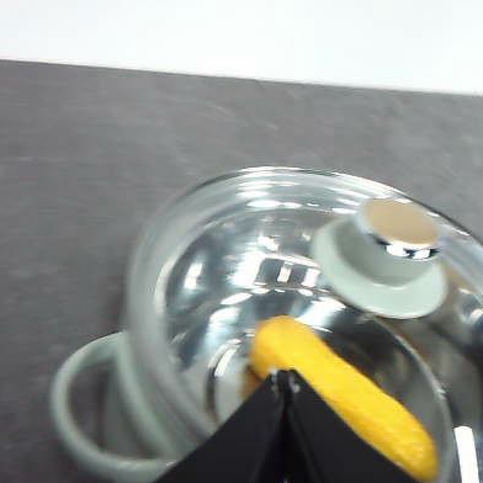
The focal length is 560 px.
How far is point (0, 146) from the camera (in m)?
0.542
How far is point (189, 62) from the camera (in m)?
0.764
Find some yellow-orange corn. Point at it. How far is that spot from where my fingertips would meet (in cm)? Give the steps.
Where the fingertips would meet: at (283, 388), depth ~ 13.3 cm
Yellow-orange corn: at (343, 392), depth ~ 32.1 cm
Ahead = object depth - fingertip depth = 32.1 - 13.3 = 18.8 cm
Right of the fingertips ~ 3.4 cm
Down from the fingertips ~ 4.0 cm
Distance = sqrt(ahead**2 + right**2 + down**2) = sqrt(18.8**2 + 3.4**2 + 4.0**2) = 19.5 cm
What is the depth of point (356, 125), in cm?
77.9
